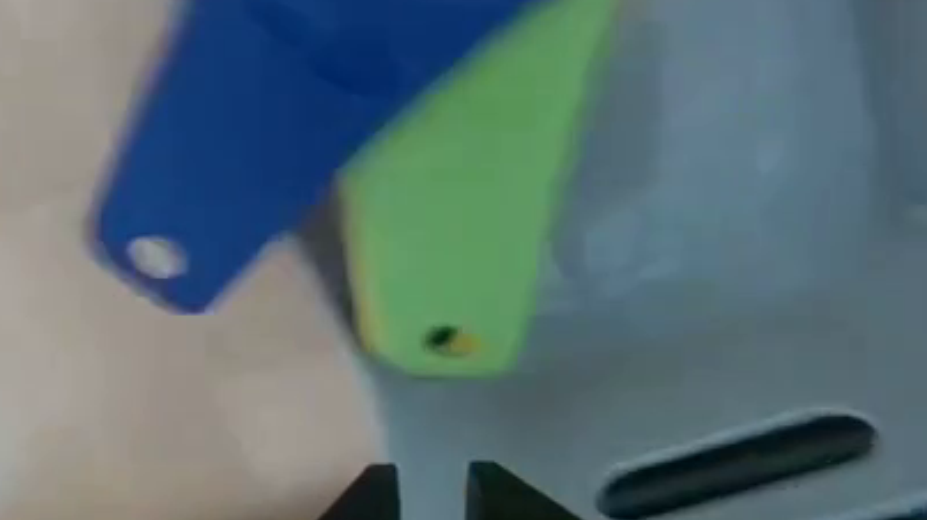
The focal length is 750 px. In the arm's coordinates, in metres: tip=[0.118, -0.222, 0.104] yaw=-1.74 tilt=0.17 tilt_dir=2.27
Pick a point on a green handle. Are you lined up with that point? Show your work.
Green handle: at (481, 210)
Going straight down, the gripper lands at: (432, 342)
Error right in the picture: about 0.007 m
Error up in the picture: about 0.031 m
Picture right, in the arm's axes = (cos(yaw), sin(yaw)) = (cos(-1.74), sin(-1.74)) = (-0.168, -0.986)
Picture up, in the arm's axes = (-sin(yaw), cos(yaw)) = (0.986, -0.168)
Move = error right * picture right + error up * picture up = 0.007 * (-0.168, -0.986) + 0.031 * (0.986, -0.168) = (0.029, -0.012) m
Goal = tip + move = (0.118, -0.222) + (0.029, -0.012) = (0.147, -0.234) m
Length of the move = sqrt(0.029^2 + (-0.012)^2) = 0.031 m
Lined up (within 0.02 m)? 0.031 >= 0.02, so no
